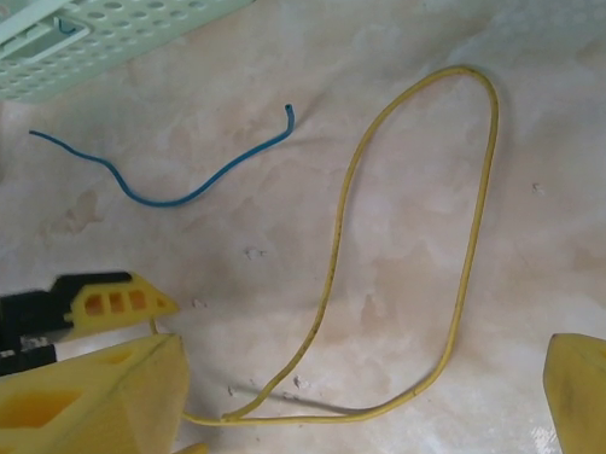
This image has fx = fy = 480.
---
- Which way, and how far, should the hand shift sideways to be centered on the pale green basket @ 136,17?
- Left 0.126 m
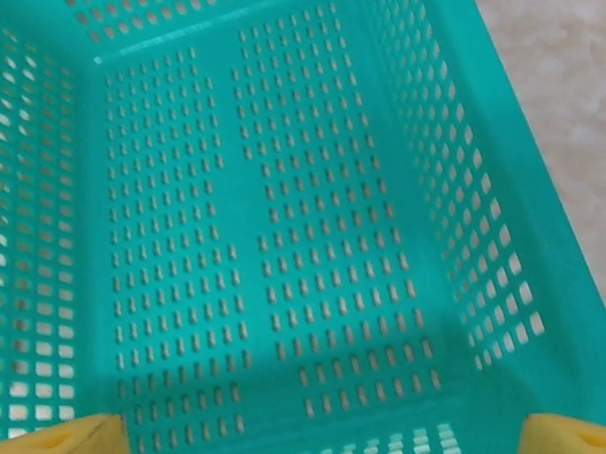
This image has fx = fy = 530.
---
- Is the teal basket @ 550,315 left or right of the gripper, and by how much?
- Right 0.069 m
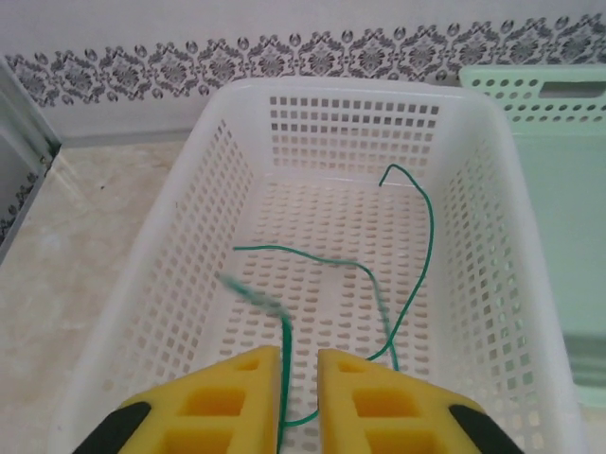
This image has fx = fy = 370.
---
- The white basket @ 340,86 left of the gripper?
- No
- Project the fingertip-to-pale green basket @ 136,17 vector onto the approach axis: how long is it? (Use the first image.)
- 0.206 m
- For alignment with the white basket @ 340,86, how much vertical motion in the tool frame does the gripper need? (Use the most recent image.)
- Up 0.040 m
